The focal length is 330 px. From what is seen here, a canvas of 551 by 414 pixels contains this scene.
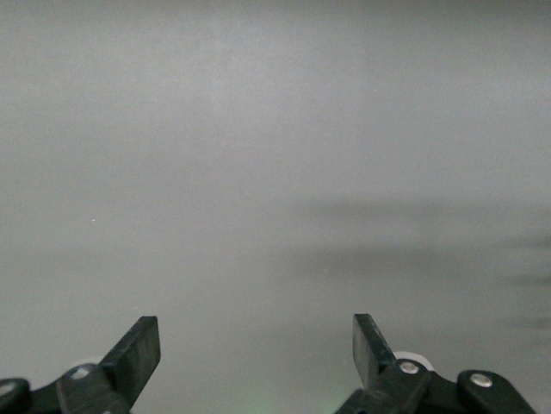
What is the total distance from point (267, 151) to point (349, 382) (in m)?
0.442

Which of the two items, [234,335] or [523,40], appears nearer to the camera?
[523,40]

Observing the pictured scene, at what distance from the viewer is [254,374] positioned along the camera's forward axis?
2.027 feet

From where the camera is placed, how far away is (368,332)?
0.425 feet

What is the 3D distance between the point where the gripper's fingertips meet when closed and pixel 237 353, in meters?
0.491

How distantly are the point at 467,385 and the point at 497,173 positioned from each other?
0.507 meters

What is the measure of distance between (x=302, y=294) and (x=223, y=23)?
440 millimetres

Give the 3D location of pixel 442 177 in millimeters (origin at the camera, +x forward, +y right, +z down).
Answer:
(510, 253, -51)

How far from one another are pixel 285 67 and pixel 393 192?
9.86 inches

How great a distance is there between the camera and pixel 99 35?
49.0 cm

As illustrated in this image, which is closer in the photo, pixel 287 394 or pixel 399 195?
pixel 399 195

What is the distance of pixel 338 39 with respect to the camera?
18.59 inches

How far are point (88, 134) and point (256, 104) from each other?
273 mm

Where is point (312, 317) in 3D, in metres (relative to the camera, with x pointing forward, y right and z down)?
(0.581, 0.059, 0.187)

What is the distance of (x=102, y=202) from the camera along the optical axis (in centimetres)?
55.3

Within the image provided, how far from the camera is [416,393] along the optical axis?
93 mm

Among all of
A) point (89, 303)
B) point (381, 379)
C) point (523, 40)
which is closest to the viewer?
point (381, 379)

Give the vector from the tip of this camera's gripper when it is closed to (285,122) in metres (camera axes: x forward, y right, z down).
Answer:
(0.341, 0.021, -0.195)

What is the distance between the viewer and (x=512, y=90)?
0.474 metres

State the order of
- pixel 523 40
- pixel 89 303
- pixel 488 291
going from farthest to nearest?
pixel 89 303 → pixel 488 291 → pixel 523 40

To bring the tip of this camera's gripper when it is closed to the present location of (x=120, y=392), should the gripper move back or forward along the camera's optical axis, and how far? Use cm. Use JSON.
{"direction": "back", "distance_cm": 4.6}

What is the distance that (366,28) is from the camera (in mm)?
467

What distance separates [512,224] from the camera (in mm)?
522

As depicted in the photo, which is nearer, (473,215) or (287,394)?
(473,215)

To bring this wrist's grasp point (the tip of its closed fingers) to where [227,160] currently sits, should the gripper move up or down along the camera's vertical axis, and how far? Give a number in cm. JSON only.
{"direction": "up", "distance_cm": 14.0}

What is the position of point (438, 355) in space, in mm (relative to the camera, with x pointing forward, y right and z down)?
(585, 283, 256)

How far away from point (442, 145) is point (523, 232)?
195 mm
